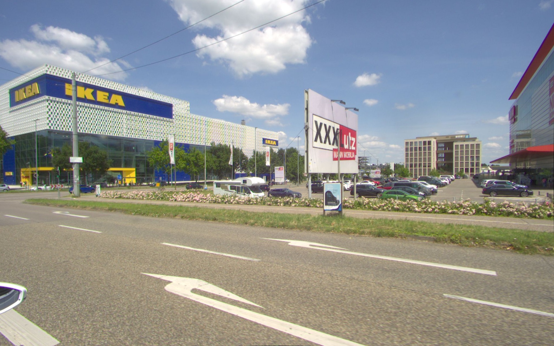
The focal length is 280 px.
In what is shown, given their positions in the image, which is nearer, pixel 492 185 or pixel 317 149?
pixel 317 149

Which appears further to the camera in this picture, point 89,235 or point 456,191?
point 456,191

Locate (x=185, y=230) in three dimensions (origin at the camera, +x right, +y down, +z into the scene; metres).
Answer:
(-2.80, 1.54, 8.64)

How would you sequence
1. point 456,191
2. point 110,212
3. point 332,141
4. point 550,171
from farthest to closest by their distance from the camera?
point 550,171 > point 456,191 > point 332,141 > point 110,212

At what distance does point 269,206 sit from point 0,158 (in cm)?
7743

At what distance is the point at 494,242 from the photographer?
6324 mm

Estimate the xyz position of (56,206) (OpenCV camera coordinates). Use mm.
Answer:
(-14117, 1710, 18094)

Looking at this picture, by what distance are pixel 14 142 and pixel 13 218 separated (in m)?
76.1

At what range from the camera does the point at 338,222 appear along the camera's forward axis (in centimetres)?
867

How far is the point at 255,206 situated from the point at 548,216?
452 inches

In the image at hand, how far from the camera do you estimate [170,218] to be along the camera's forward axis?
11.9 metres

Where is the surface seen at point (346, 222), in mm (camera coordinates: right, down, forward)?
(2102, 1297, 8654)

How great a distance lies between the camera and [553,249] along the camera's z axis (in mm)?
5747

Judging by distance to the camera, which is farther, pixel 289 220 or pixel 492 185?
pixel 492 185

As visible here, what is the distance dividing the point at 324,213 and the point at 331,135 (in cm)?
703

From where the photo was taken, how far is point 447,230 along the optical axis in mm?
7179

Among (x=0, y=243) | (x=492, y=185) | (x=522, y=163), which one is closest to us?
(x=0, y=243)

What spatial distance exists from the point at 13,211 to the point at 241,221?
13219mm

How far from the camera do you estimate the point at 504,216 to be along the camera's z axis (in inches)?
401

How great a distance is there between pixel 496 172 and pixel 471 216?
77553mm

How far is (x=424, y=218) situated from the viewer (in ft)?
32.6

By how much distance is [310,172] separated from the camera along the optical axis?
48.7 feet

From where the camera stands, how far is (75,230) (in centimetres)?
889
